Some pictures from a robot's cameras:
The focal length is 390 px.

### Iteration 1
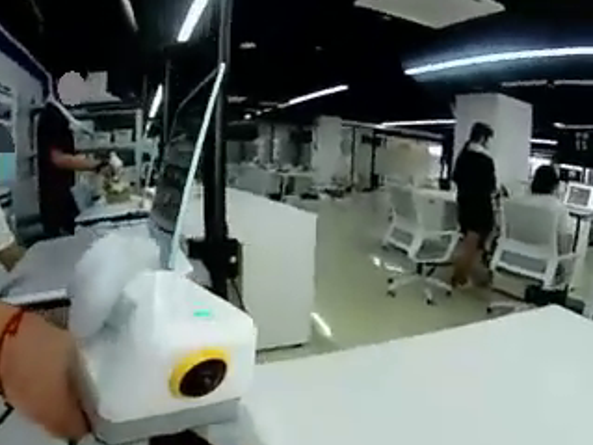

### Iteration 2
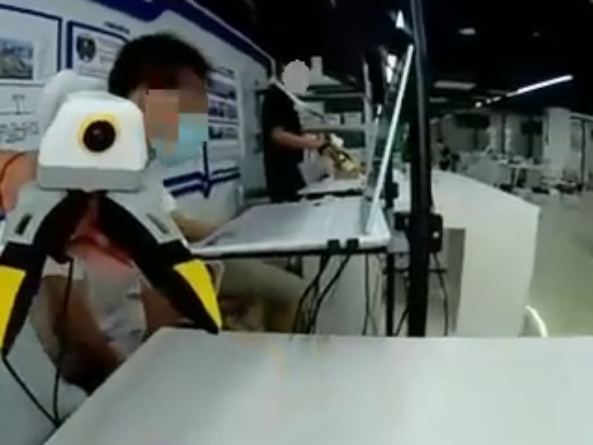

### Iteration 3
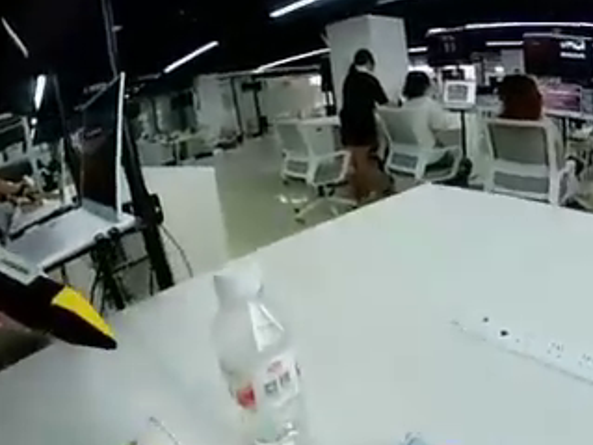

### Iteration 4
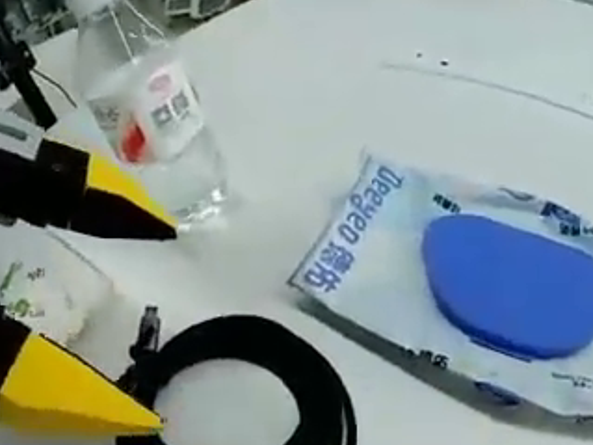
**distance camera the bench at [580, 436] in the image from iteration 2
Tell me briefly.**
Depth: 0.27 m.

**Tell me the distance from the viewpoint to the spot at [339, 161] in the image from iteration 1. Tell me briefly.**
Looks like 5.55 m.

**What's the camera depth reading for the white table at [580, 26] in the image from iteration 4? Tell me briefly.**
It's about 0.46 m away.

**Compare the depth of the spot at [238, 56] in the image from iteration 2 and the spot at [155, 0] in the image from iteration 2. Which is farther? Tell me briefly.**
The farther one is the spot at [238, 56] in the image from iteration 2.

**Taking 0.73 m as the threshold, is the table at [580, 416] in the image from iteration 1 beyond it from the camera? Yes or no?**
no

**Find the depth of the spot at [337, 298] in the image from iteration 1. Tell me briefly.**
It's about 2.96 m away.

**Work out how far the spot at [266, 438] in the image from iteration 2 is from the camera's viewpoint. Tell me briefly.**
About 0.34 m from the camera.

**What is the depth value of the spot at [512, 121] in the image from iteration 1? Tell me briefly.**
I'd estimate 4.59 m.

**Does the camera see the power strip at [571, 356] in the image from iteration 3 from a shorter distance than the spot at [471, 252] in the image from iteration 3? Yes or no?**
yes

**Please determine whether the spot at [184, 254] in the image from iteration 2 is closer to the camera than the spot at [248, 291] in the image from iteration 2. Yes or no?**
yes

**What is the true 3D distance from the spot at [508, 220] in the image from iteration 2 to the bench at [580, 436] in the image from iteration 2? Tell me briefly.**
Looks like 1.67 m.

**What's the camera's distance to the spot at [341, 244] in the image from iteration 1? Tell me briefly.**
Around 4.30 m.

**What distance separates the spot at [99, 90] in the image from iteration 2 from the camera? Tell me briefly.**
It's 0.24 m away.

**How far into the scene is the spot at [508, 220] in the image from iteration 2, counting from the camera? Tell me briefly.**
Roughly 1.74 m from the viewpoint.

